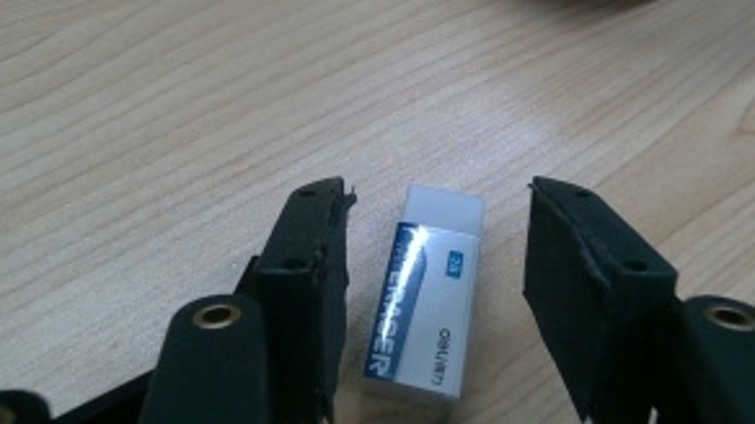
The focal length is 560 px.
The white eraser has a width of 2 centimetres.
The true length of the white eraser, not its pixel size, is 4 centimetres.
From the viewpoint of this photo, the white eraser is 11 centimetres away.
